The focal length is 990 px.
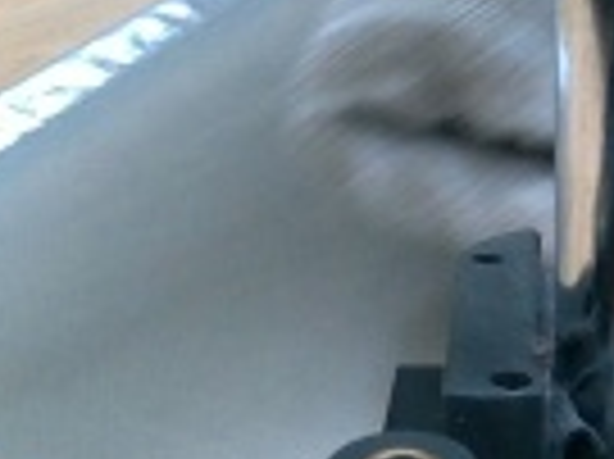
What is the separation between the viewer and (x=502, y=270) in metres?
0.097

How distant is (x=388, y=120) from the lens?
0.210 meters

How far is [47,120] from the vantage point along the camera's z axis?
1.166ft

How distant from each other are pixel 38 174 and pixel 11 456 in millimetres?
118

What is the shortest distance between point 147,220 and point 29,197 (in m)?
0.042

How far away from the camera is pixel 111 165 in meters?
0.327

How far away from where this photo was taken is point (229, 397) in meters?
0.237

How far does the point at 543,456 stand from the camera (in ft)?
0.251

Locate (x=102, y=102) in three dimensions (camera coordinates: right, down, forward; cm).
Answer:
(-6.8, -4.4, 36.1)

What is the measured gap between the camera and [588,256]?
0.079 metres

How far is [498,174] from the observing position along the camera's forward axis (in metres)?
0.202

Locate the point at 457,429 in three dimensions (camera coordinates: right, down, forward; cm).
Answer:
(1.2, 1.6, 7.8)

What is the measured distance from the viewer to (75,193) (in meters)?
0.316

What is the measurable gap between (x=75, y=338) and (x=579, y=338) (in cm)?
19.8

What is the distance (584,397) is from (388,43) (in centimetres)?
13.0

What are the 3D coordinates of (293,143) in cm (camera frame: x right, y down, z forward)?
(-0.3, -2.8, 32.4)
